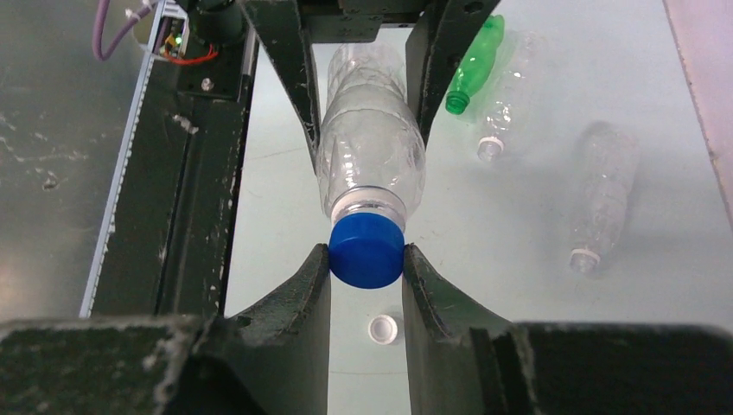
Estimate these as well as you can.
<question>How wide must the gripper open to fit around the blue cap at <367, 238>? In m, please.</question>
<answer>0.03 meters</answer>
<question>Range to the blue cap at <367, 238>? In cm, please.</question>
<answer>13 centimeters</answer>
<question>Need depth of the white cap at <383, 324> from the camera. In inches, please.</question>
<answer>16 inches</answer>
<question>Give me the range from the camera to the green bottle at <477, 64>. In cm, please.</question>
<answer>50 centimeters</answer>
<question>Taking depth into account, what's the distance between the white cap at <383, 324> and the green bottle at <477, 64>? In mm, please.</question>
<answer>356 millimeters</answer>
